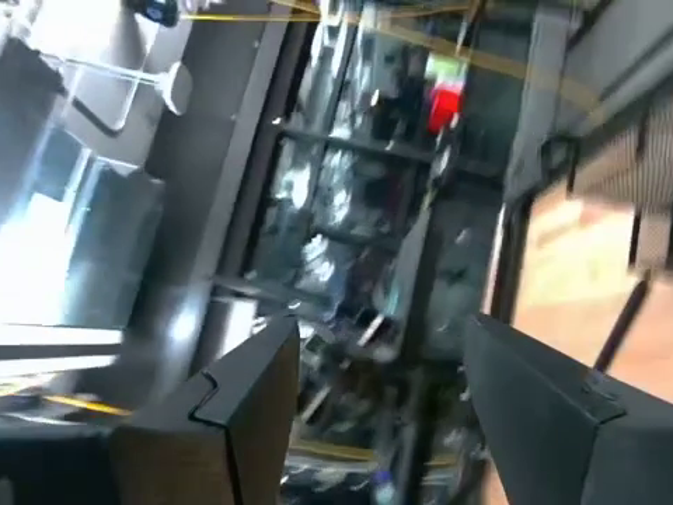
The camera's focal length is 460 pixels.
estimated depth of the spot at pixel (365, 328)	0.7m
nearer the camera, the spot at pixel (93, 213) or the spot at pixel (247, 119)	The spot at pixel (93, 213)
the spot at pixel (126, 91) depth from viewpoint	3.4m
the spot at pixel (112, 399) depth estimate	3.4m
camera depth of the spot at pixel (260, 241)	3.8m
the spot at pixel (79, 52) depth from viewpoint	3.0m
